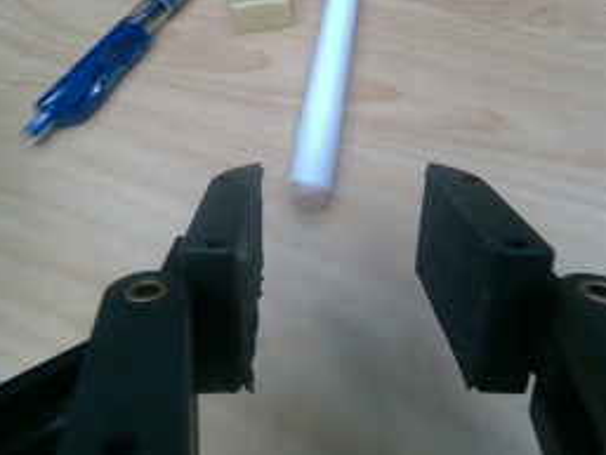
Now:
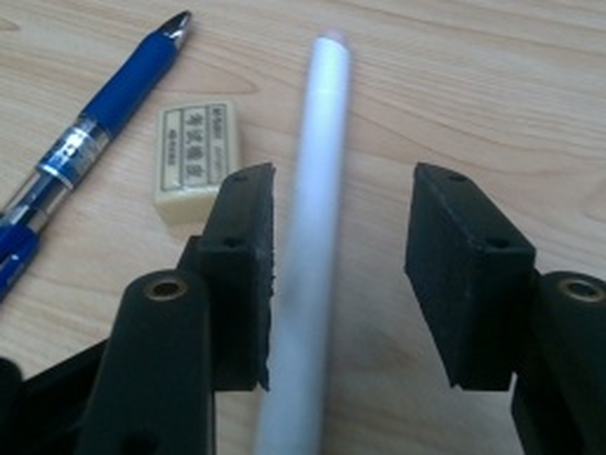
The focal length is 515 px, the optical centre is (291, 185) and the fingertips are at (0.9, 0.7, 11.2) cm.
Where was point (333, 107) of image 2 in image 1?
out of view
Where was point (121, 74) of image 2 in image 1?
out of view
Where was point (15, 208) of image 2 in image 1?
[137, 14]
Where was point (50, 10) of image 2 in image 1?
out of view
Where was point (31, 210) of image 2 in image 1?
[147, 18]
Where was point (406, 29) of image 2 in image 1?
out of view
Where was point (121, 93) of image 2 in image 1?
out of view
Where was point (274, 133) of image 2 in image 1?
out of view
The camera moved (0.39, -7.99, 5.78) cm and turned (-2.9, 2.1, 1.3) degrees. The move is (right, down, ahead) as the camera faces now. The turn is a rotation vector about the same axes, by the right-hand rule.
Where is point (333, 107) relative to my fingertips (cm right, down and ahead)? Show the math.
Match in image 1: out of view, so can't triangulate
Depth ~ 14.7 cm
Right of the camera = (x - centre x) * depth / focal length = (333 - 291) * 14.7 / 515 = 1.2 cm
Down from the camera = (y - centre y) * depth / focal length = (107 - 185) * 14.7 / 515 = -2.2 cm
From the fingertips = (right, down, depth) - fingertips = (1.2, -2.2, 14.7) - (0.9, 0.7, 11.2) = (0.3, -2.9, 3.5) cm
Is that point where the fingertips would close? no
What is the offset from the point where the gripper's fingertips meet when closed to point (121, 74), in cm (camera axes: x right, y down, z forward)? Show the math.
Match in image 1: out of view, so can't triangulate
Depth ~ 16.0 cm
Right of the camera = (x - centre x) * depth / focal length = (121 - 291) * 16.0 / 515 = -5.3 cm
Down from the camera = (y - centre y) * depth / focal length = (74 - 185) * 16.0 / 515 = -3.4 cm
From the fingertips = (right, down, depth) - fingertips = (-5.3, -3.4, 16.0) - (0.9, 0.7, 11.2) = (-6.2, -4.1, 4.8) cm
Is that point where the fingertips would close? no
